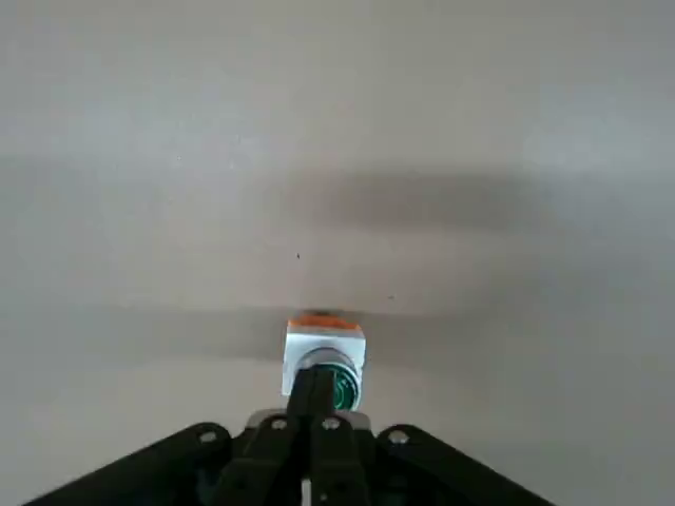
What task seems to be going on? Grasping a small object
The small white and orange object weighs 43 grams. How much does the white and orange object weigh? The white and orange object weighs 43 grams.
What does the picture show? A black robotic gripper is at a small white block-like object with an orange end and a round green part, on a plain pale surface.
Please compare pixel (306, 404) and the point seen at (325, 361) and say which is nearer to the camera. Pretty sure it's pixel (306, 404).
How far is pixel (313, 222) from where the picture was taken? Measure in meters. Around 0.219 m.
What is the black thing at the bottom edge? Gripper
